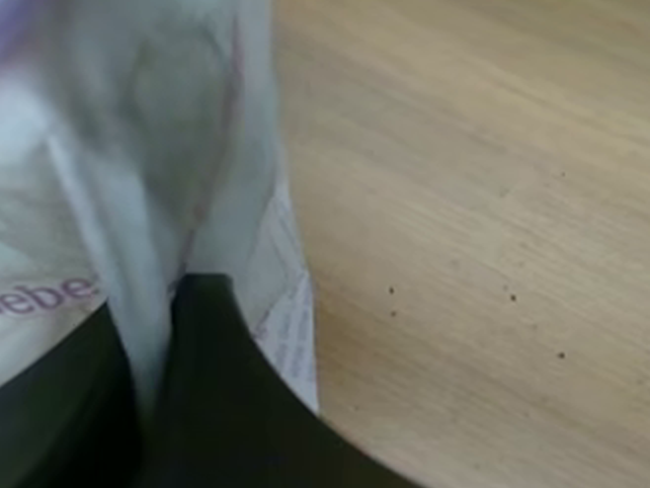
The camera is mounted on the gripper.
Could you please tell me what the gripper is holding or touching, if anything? A whitish, crinkled bag or wrapper
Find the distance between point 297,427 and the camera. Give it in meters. Its depth is about 0.08 meters.
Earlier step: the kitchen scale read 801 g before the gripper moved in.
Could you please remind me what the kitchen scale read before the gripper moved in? 801 g
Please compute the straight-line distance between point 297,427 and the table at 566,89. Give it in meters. Approximately 0.15 meters.
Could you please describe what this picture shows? A blurry close-up shows a whitish, crinkled bag or wrapper with purplish lettering beside dark gripper parts, over a light wood-grain surface with a few small dark specks.
